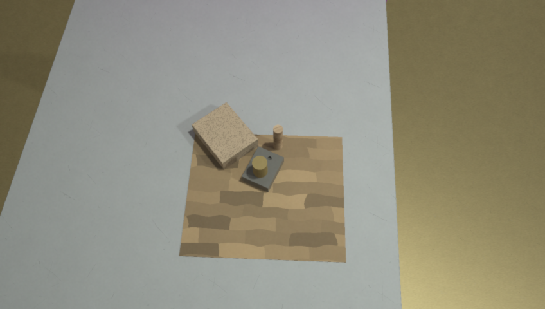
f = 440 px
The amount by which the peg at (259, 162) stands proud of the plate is 4.0 centimeters.
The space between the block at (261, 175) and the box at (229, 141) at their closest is 0.9 centimeters.
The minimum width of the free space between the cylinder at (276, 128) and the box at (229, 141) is 3.1 centimeters.
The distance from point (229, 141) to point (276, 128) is 10.5 centimeters.
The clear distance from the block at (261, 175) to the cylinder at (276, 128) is 1.8 centimeters.
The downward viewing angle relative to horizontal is 65°.
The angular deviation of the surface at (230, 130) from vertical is 90°.
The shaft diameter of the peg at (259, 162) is 2.9 centimeters.
